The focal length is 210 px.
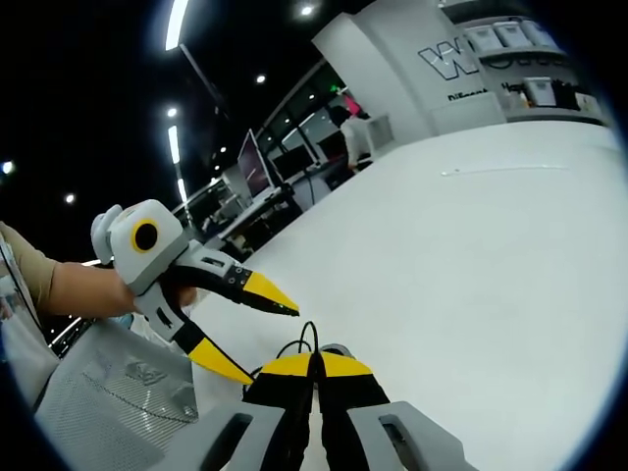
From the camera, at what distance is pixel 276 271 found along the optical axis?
1.300ft

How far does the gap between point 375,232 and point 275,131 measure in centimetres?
428.7

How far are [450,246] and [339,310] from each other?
0.469 ft

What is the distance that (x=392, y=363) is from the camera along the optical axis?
13.1cm

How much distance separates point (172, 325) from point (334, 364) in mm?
124

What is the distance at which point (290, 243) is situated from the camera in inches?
19.19

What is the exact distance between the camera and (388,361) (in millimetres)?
134

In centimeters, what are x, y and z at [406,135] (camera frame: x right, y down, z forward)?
(92.5, -116.4, 176.7)

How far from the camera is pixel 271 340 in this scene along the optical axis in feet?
0.738

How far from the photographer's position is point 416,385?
0.345 feet

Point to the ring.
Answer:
(337, 348)

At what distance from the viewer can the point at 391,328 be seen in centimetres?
16.0

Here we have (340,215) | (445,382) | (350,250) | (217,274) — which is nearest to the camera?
(445,382)

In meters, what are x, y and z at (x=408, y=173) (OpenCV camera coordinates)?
(0.243, -0.201, 0.487)

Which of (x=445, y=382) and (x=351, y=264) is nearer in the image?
(x=445, y=382)

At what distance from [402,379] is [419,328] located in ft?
0.148

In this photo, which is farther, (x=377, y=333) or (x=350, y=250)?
(x=350, y=250)

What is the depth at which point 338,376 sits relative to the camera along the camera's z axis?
75 mm
